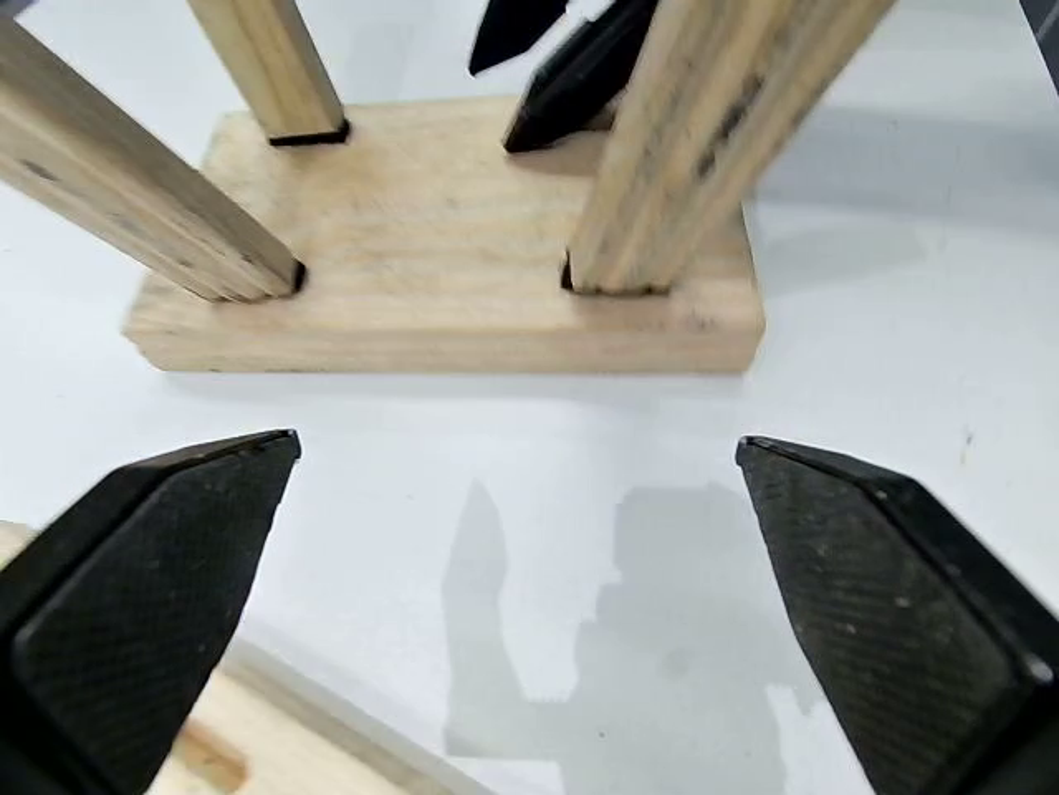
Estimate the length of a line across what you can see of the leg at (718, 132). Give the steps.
Physical size ≈ 3.7 cm
Edge pixels: (635, 69), (763, 166)
Size in pixels = √((763 - 635)² + (166 - 69)²) = 161 px
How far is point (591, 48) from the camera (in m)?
0.185
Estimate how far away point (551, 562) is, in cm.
17.6
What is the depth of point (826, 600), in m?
0.072
